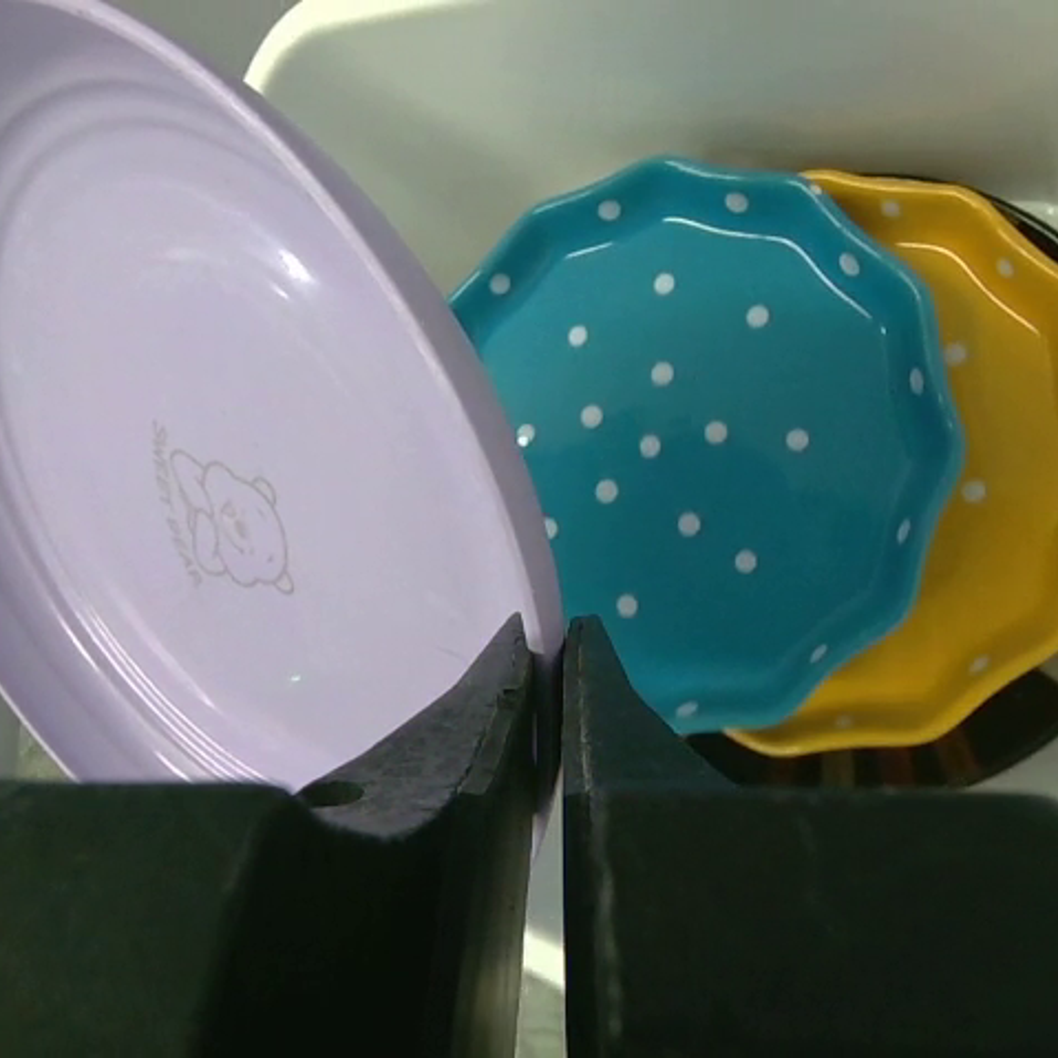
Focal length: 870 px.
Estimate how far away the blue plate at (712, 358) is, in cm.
29.3
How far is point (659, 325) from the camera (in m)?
0.308
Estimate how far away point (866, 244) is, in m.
0.268
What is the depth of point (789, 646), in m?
0.281
